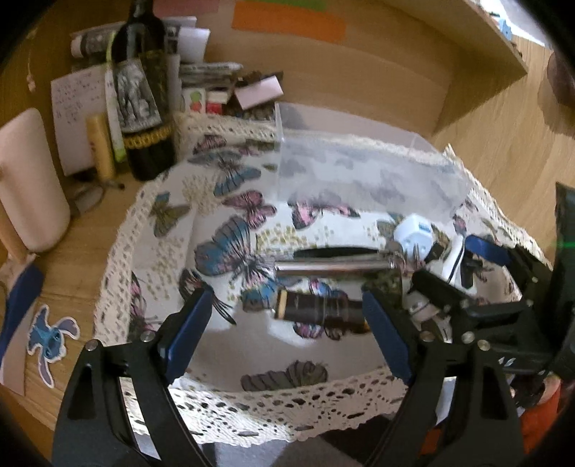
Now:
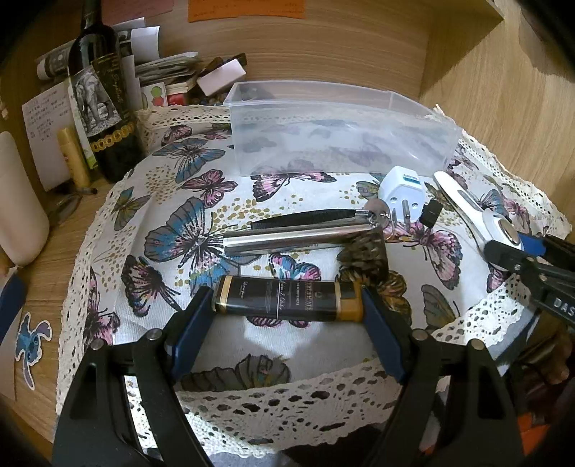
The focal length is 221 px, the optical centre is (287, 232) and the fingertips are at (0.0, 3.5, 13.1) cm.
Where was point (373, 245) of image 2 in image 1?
[392, 282]
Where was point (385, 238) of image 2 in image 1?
[401, 277]
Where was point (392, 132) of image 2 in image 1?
[408, 170]
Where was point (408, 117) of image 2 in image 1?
[424, 156]
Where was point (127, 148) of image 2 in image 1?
[160, 147]
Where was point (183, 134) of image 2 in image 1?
[217, 144]
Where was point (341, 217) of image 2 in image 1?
[365, 253]
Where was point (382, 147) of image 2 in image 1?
[398, 185]
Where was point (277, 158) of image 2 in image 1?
[309, 187]
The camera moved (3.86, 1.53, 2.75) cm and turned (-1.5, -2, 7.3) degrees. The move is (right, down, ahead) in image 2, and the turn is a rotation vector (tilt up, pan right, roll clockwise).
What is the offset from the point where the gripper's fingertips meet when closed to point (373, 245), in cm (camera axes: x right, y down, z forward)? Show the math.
Match in image 1: (392, 282)
Lens distortion: too large to triangulate
Depth ≈ 12.0 cm
Right of the camera ≈ 4.9 cm
Down from the camera ≈ 0.8 cm
Offset = (right, down, depth) − fingertips = (4.9, 0.8, 12.0) − (0.0, 3.5, 13.1) = (4.9, -2.7, -1.1) cm
Between the fingers? no
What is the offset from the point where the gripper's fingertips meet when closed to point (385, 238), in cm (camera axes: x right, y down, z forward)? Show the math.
Match in image 1: (401, 277)
Lens distortion: too large to triangulate
Depth ≈ 15.4 cm
Right of the camera ≈ 7.3 cm
Down from the camera ≈ 0.5 cm
Offset = (right, down, depth) − fingertips = (7.3, 0.5, 15.4) − (0.0, 3.5, 13.1) = (7.3, -3.0, 2.3) cm
Between the fingers? no
